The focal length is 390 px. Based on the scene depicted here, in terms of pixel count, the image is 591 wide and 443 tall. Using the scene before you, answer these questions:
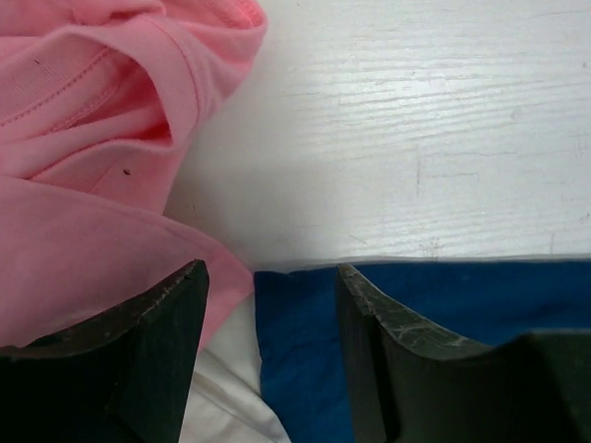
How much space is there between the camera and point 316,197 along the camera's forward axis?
0.173 meters

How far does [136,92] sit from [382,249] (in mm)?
121

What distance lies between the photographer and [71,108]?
0.120 metres

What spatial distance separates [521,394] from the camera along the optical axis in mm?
38

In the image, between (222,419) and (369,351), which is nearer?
(369,351)

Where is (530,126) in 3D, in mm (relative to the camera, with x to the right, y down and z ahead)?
(101, -41, 170)

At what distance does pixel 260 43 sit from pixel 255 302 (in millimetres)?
111

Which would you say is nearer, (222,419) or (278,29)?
(278,29)

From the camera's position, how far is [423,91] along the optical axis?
6.45 inches

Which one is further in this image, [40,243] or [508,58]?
[508,58]

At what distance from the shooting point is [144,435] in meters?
0.087

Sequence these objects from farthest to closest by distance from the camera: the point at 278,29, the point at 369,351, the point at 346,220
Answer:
1. the point at 346,220
2. the point at 278,29
3. the point at 369,351

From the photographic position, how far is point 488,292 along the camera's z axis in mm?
188

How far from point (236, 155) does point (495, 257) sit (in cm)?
12.9

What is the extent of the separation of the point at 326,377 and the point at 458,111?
140mm

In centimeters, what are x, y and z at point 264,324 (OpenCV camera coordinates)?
(-1.5, 5.0, 18.7)

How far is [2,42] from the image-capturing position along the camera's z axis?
0.361 feet

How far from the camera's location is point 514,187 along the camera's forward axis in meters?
0.177

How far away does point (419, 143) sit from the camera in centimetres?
16.9

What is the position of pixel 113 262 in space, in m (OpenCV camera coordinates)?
(-0.064, 0.014, 0.134)

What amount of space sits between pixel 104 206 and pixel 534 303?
0.639 ft

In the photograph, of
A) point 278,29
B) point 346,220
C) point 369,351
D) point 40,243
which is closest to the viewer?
point 369,351

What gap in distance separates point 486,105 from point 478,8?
3.8 centimetres
